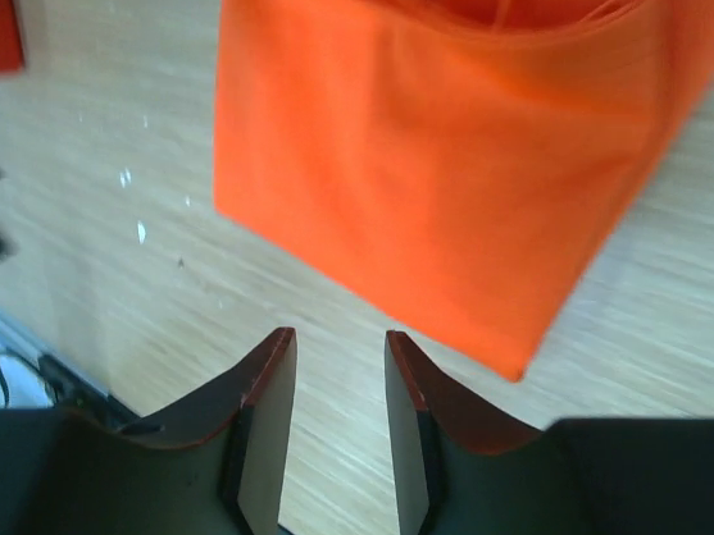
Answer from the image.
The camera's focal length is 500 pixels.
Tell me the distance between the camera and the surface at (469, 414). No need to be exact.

approx. 80 millimeters

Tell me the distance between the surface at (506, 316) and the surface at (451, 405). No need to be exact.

approx. 136 millimeters

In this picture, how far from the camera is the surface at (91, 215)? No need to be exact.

approx. 421 millimeters

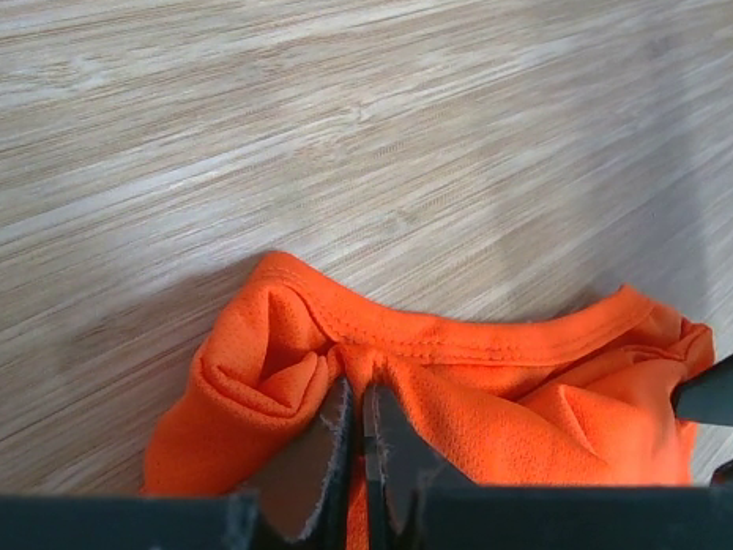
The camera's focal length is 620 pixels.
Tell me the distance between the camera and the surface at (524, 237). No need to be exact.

approx. 192 millimeters

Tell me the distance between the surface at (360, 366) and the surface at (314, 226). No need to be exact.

approx. 34 millimeters

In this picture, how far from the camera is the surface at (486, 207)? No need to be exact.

approx. 181 millimeters

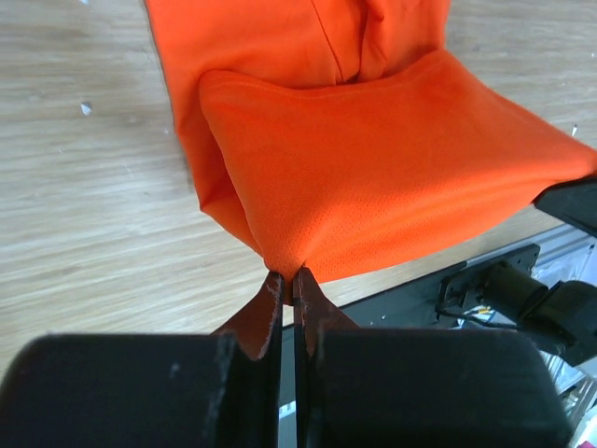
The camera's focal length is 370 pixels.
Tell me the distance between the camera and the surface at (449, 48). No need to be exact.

approx. 313 millimeters

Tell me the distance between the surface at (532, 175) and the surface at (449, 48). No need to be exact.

approx. 179 millimeters

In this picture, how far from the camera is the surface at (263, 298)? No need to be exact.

approx. 105 millimeters

